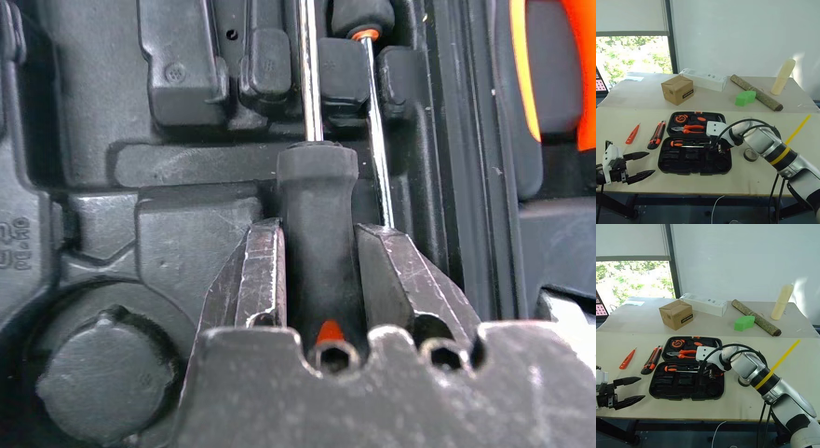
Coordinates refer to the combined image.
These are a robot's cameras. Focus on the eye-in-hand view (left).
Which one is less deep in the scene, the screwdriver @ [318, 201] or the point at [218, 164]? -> The screwdriver @ [318, 201]
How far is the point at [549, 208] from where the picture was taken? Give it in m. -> 0.126 m
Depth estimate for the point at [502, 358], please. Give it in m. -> 0.047 m
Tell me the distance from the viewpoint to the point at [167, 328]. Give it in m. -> 0.104 m
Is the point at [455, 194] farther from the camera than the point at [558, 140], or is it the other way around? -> The point at [558, 140]
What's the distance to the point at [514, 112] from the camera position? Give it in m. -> 0.124 m
